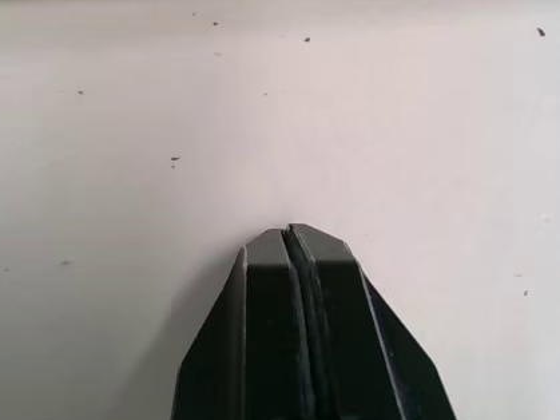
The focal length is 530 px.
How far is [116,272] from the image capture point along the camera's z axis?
0.095m

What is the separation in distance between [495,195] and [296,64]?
53 millimetres

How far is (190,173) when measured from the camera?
0.101 meters

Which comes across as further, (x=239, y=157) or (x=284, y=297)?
(x=239, y=157)

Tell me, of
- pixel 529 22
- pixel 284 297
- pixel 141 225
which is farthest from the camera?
pixel 529 22

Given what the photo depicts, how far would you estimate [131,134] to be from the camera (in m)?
0.101

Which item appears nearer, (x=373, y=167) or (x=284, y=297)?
(x=284, y=297)

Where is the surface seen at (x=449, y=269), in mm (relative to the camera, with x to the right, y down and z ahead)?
(34, 12, 110)

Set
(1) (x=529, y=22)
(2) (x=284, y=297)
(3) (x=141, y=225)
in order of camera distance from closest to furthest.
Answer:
(2) (x=284, y=297) → (3) (x=141, y=225) → (1) (x=529, y=22)

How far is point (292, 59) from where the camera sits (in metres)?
0.119

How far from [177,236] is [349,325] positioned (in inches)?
1.65

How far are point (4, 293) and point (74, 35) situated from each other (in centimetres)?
5.3

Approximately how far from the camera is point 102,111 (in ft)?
0.333

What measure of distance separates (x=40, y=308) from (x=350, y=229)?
0.198 feet

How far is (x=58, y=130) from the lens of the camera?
98 millimetres

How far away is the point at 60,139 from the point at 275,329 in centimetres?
5.9

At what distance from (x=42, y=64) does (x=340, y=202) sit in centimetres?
6.7

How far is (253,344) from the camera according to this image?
0.210 feet

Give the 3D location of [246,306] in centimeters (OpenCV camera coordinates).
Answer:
(-0.4, 1.2, 6.8)

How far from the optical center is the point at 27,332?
89 millimetres

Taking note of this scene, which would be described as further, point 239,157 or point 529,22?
point 529,22

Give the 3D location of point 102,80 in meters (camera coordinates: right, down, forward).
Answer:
(-0.036, -0.026, 0.104)

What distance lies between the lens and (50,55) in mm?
103
